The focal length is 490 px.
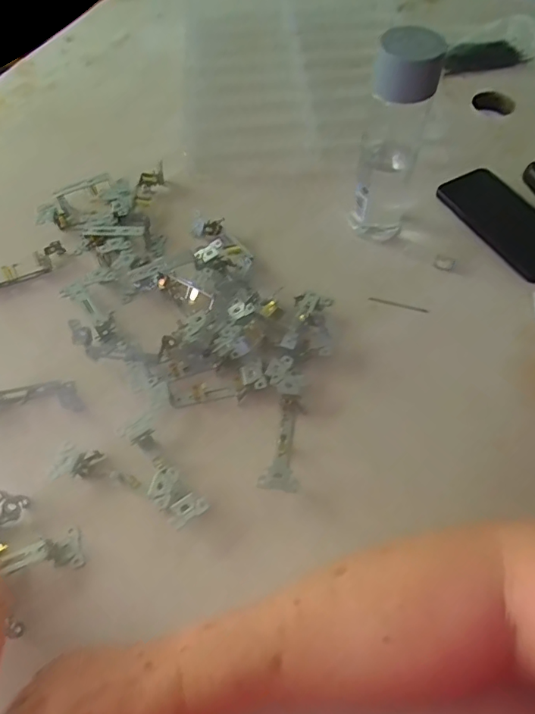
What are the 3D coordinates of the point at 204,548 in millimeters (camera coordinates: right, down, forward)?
(-49, 149, 385)

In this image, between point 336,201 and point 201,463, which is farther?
point 336,201

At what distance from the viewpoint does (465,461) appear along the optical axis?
42.5 centimetres

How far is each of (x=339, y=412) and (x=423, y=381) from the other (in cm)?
8.5

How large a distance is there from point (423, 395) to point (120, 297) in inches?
12.84

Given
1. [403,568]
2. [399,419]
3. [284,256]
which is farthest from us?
[284,256]

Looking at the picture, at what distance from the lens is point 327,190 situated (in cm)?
55.2

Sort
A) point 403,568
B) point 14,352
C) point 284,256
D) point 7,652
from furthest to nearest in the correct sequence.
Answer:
point 284,256 > point 14,352 > point 7,652 > point 403,568

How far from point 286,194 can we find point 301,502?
35.6cm

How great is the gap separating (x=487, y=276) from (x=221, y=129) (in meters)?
0.385

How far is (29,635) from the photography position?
1.201 feet

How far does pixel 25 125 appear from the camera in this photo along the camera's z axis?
0.697 metres

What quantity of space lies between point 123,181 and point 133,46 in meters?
0.357

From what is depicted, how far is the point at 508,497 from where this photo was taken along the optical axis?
16.02 inches

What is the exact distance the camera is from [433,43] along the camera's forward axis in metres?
0.390

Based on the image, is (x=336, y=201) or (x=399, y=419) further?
(x=336, y=201)

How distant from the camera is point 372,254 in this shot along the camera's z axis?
1.770 ft

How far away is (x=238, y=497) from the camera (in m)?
0.408

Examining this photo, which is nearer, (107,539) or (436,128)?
(107,539)

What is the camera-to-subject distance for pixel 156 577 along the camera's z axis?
14.79 inches

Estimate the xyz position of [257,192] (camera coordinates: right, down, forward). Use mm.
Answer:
(-12, -199, 599)

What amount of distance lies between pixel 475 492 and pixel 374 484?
8.4 centimetres

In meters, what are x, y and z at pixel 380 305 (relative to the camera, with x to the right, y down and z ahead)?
(0.118, -0.053, 0.514)
